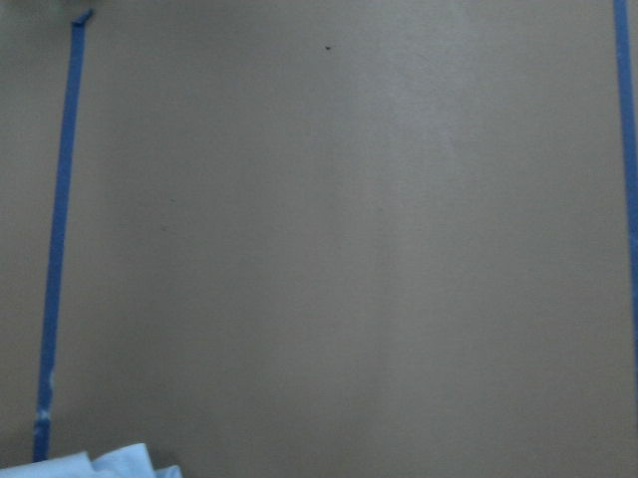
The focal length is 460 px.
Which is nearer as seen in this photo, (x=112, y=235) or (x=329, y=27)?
(x=112, y=235)

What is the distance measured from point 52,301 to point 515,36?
38.3 cm

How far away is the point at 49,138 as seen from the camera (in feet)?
1.10

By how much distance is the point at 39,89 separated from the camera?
34.0cm

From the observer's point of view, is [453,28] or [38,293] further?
[453,28]

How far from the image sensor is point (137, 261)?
0.32 meters

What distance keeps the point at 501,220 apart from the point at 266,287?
17.0 centimetres

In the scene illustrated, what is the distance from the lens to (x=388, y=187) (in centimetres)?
32.6

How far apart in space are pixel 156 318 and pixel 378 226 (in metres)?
0.17

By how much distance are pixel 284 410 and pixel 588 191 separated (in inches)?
10.18

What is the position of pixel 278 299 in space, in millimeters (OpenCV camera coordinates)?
(-28, 42, 315)

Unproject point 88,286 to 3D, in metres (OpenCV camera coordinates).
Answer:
(-0.160, 0.034, 0.318)

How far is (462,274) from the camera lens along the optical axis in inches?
12.44

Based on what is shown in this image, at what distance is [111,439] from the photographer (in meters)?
0.30

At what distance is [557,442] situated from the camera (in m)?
0.30

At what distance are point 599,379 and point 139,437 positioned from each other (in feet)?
1.01

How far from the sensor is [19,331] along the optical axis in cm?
31.4

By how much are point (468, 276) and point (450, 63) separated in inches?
6.17

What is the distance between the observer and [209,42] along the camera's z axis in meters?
0.34

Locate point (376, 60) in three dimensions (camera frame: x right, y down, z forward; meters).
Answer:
(0.041, -0.131, 0.340)
